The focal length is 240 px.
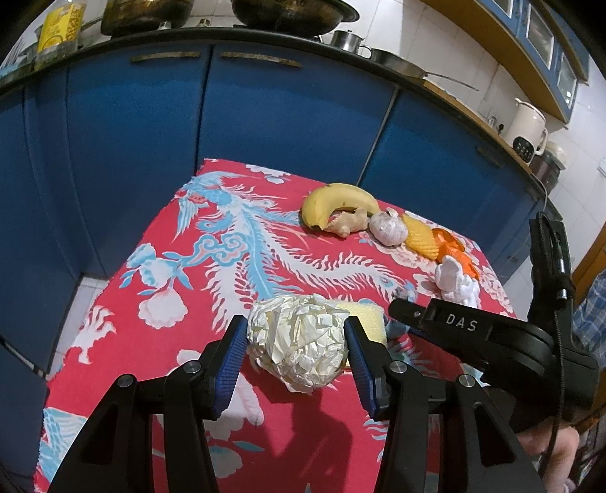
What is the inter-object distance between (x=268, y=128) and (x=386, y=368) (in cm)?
47.5

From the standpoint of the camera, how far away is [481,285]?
31.5 centimetres

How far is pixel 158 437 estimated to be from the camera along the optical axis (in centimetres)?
8.7

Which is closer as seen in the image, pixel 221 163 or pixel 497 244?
pixel 221 163

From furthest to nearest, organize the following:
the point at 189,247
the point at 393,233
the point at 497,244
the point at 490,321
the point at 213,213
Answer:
the point at 497,244
the point at 393,233
the point at 213,213
the point at 189,247
the point at 490,321

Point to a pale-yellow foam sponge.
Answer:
(362, 317)

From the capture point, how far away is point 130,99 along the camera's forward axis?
12.78 inches

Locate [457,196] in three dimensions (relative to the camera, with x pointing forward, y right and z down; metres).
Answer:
(0.602, 0.467, -0.158)

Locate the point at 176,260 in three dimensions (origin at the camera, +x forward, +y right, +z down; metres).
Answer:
(0.195, -0.115, 0.012)

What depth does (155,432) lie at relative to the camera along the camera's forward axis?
8.9 centimetres

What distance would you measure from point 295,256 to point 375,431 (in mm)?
179

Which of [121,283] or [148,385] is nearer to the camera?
[148,385]

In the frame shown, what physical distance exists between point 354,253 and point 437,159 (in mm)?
445

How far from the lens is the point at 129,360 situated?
0.382 ft

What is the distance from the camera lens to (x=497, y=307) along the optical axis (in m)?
0.28

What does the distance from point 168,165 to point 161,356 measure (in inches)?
17.92

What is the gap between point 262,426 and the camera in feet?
0.38

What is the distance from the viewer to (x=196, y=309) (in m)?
0.17
